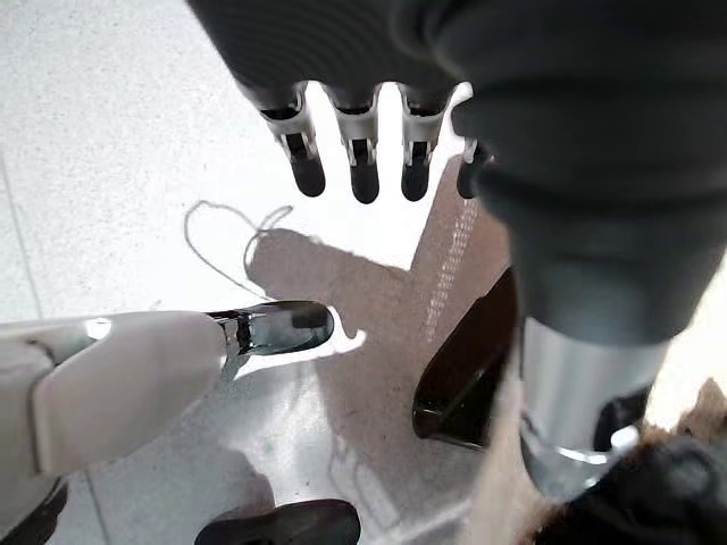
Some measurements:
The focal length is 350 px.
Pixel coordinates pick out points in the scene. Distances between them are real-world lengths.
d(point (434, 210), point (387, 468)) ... 15.3 inches
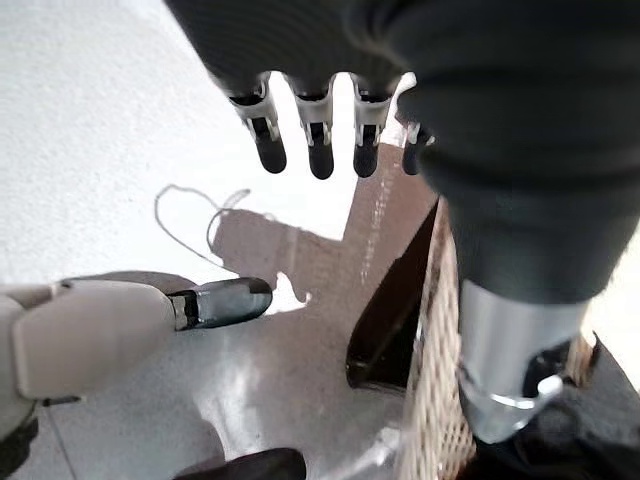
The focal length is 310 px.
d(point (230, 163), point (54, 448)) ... 19.4 inches
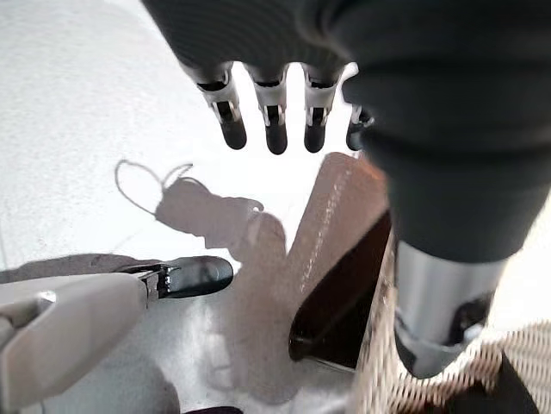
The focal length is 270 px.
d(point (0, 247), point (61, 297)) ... 15.5 inches
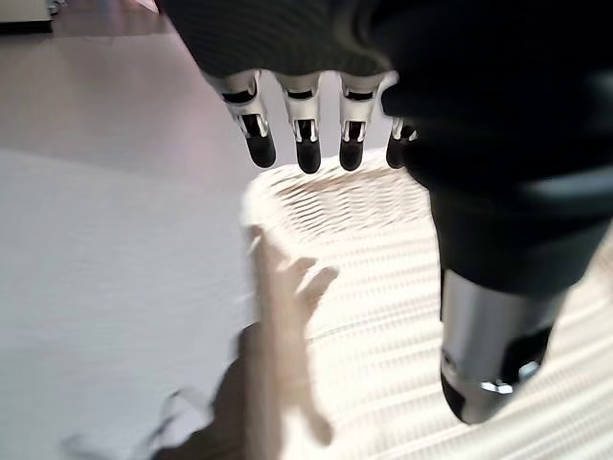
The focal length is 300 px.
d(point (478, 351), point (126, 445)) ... 15.1 inches
